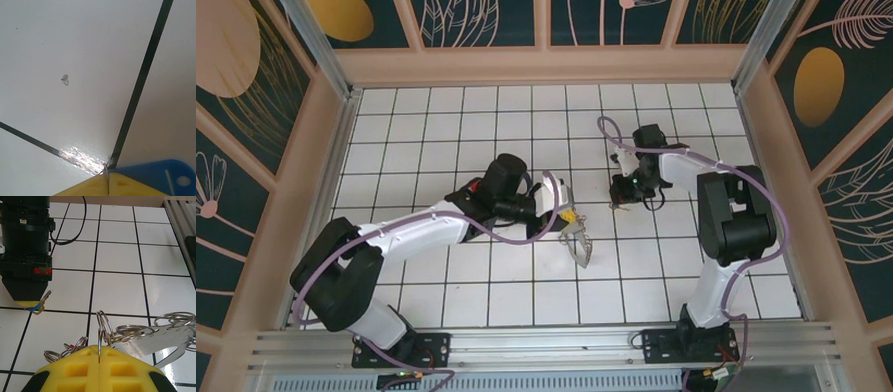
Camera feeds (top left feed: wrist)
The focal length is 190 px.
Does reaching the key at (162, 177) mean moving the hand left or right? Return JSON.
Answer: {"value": "right"}
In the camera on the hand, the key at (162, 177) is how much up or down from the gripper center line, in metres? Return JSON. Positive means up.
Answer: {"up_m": 0.005}
